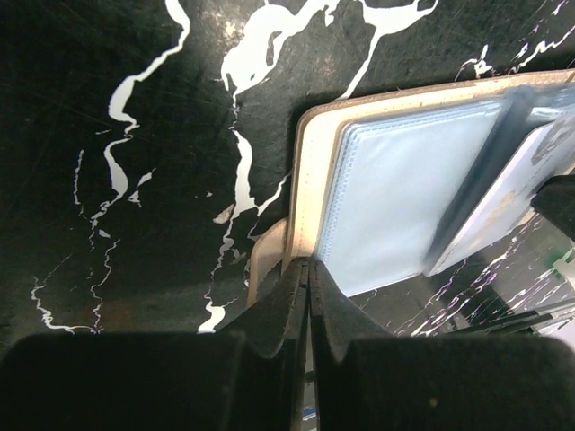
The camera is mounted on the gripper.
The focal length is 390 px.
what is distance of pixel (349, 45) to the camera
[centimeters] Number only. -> 9.2
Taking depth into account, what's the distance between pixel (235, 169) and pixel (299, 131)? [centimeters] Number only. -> 2.0
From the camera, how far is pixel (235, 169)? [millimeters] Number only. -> 105
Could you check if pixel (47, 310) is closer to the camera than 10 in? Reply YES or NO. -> YES.
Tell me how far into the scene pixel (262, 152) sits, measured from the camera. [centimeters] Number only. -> 10.5
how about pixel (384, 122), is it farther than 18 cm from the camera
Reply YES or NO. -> NO.
